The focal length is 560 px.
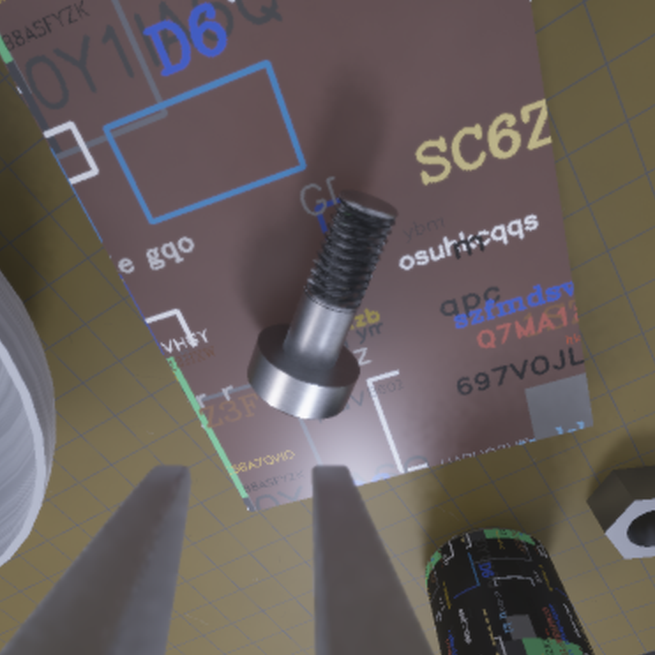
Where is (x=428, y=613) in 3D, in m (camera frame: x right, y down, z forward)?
(0.057, 0.165, 0.332)

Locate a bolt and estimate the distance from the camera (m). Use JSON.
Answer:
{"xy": [323, 316], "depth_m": 0.181}

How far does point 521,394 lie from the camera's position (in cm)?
23.3

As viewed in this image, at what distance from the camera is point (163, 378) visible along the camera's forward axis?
250 millimetres

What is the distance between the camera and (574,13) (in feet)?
0.616

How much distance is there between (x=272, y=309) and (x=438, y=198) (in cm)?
7.1

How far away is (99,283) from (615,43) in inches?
8.13

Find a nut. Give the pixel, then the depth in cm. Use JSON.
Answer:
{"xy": [636, 498], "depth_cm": 26.6}

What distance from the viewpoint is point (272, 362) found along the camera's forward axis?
0.185 metres

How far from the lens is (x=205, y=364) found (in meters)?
0.221

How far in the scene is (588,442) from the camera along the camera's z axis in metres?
0.274

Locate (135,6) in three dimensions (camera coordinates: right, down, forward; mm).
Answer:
(-57, -94, 161)

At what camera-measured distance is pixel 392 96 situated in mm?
177

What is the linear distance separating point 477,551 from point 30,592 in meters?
0.250

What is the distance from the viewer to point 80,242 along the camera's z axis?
0.715 feet

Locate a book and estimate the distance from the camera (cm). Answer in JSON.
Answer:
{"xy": [301, 90], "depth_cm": 17.5}
